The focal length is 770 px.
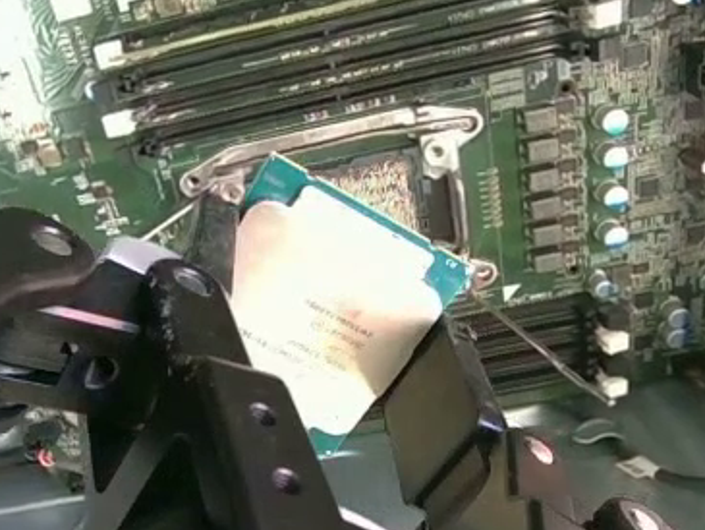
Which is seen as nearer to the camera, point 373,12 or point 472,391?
point 472,391

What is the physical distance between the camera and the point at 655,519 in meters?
0.117

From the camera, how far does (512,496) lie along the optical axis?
0.350ft

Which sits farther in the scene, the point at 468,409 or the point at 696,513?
the point at 696,513

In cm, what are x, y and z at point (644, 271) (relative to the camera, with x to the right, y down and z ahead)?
(10.7, 0.3, 29.5)

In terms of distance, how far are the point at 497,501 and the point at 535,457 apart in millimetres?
13

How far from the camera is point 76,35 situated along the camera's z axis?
24.1 centimetres

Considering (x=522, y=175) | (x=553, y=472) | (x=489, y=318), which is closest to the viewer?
(x=553, y=472)

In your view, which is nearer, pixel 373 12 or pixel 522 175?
pixel 373 12

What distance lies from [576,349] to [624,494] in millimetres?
58

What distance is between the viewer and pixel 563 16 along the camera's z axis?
24.7 centimetres

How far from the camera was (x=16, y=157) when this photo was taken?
255 mm

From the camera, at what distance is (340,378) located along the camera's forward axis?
0.497ft

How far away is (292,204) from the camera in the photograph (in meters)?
0.139

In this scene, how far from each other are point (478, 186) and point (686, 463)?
12.2 cm

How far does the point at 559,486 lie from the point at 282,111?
0.562 feet

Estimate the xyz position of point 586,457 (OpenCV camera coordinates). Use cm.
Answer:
(8.7, 7.2, 29.1)

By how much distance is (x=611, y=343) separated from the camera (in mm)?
284

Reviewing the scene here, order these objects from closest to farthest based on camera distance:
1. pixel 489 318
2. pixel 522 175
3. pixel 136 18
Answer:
pixel 136 18 → pixel 522 175 → pixel 489 318

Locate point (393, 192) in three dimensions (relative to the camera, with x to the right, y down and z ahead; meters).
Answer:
(0.013, -0.024, 0.268)

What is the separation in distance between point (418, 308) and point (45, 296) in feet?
0.245

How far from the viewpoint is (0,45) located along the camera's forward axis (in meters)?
0.239

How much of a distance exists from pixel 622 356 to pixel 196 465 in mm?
241
